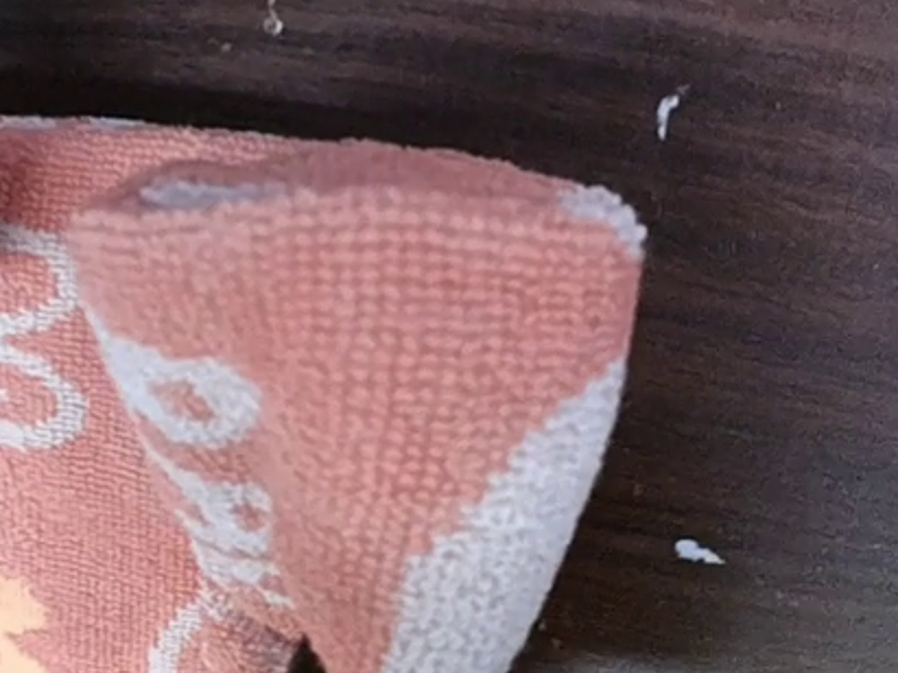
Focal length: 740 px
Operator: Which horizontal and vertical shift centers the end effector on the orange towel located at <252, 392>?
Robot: 0.5 inches to the left; 1.8 inches up
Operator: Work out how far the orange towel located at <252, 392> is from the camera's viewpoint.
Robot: 2.7 inches
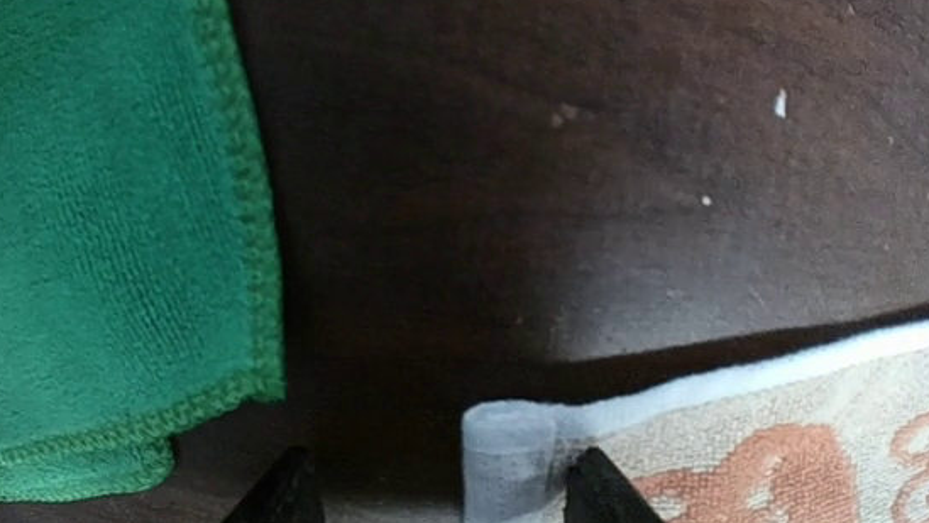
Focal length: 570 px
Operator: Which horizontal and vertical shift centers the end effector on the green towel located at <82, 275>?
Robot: 2.4 inches to the left; 1.5 inches up
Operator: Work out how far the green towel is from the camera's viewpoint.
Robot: 3.2 inches
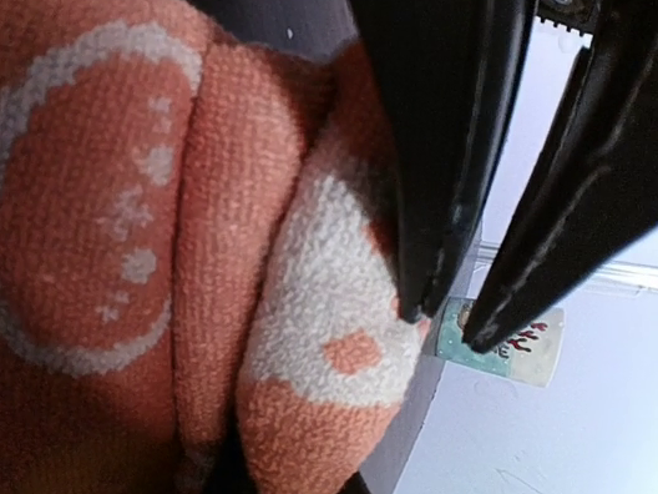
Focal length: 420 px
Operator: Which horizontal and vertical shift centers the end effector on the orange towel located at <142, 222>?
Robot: 0.8 inches to the left; 2.4 inches up
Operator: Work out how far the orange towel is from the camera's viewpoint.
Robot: 2.3 inches
